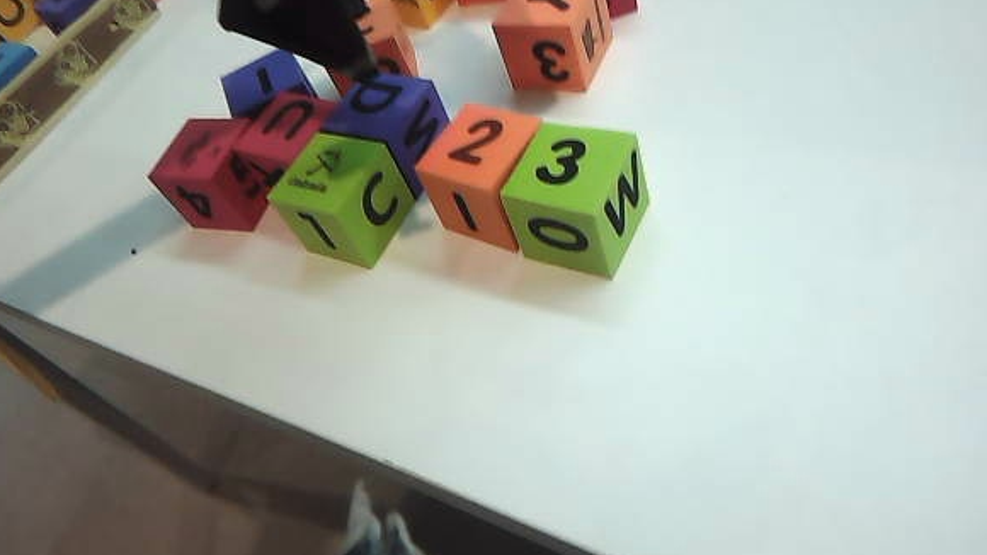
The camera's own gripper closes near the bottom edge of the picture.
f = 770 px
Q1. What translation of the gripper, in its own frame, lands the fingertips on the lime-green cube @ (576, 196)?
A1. 0.059 m right, 0.084 m down, 0.244 m forward

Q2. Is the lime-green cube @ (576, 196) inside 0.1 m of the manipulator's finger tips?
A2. no

